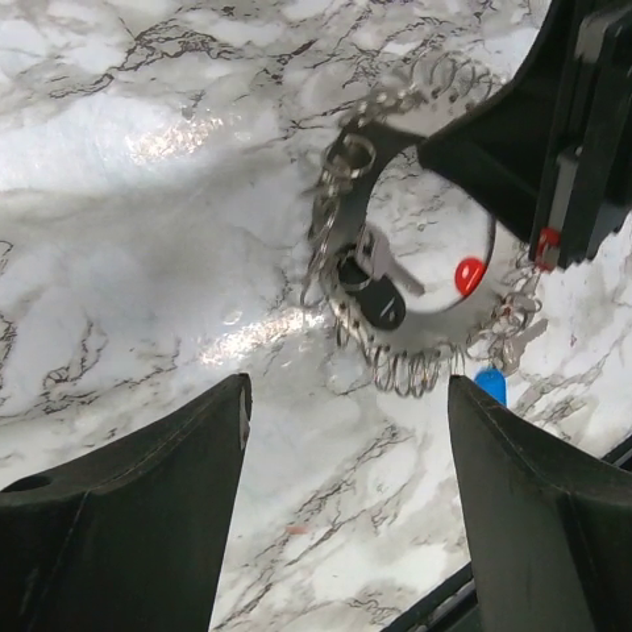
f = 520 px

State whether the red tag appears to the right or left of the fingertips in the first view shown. right
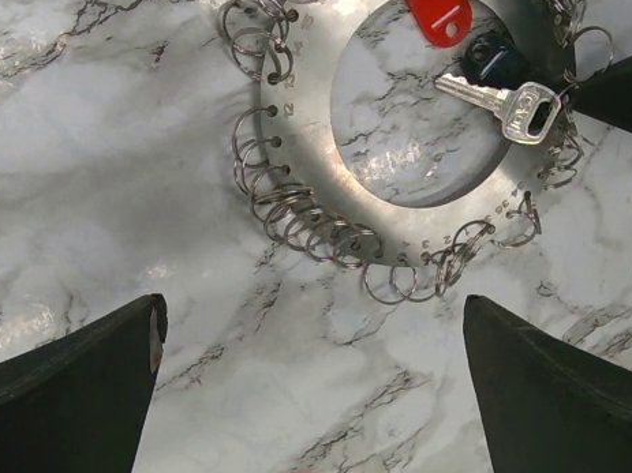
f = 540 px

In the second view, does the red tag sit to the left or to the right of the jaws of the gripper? right
